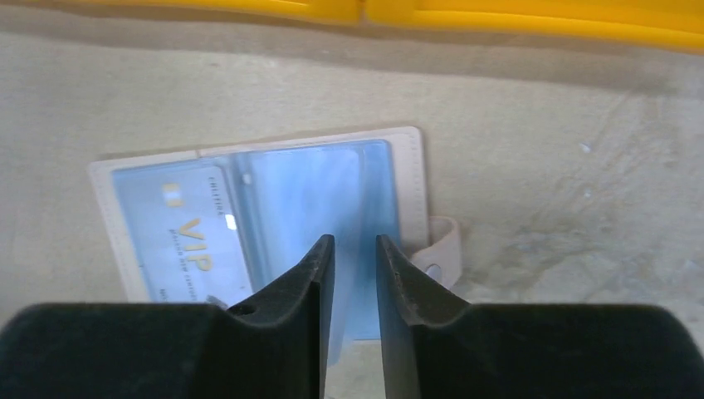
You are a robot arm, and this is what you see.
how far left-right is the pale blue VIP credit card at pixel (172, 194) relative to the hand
It comes to 89 millimeters to the left.

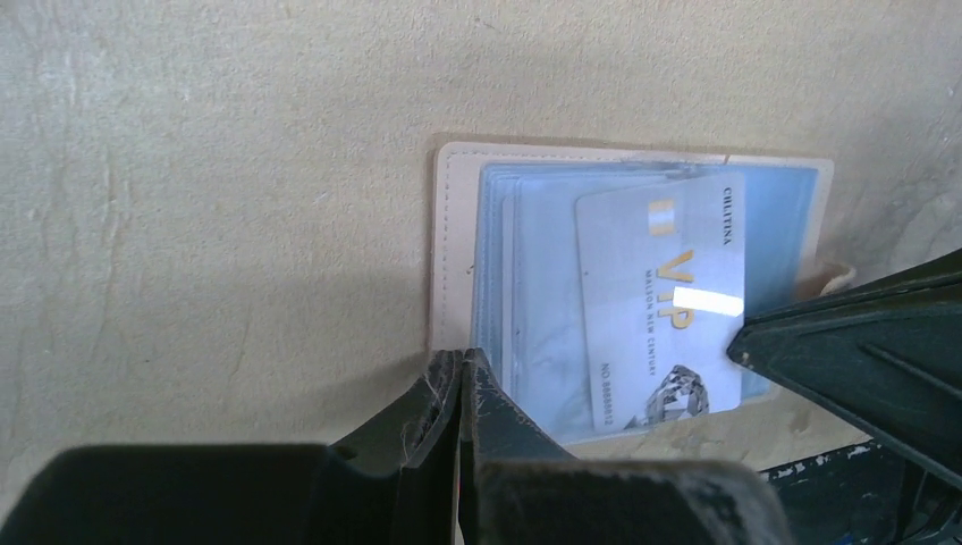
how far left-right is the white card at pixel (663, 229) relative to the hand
It comes to 67 millimeters to the right.

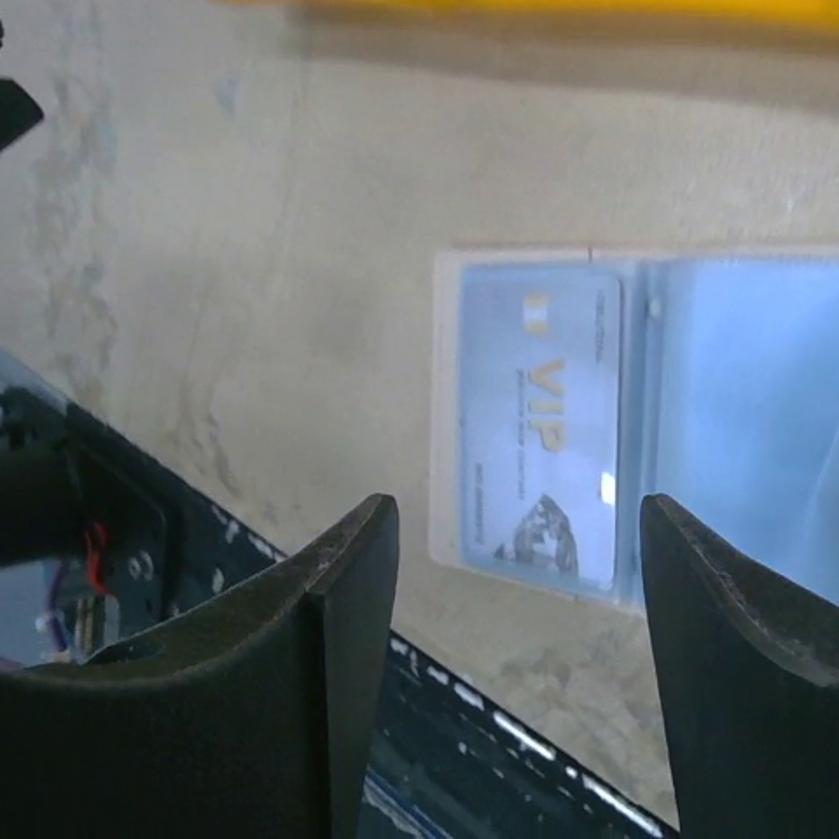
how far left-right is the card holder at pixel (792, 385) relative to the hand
It comes to 67 millimeters to the right.

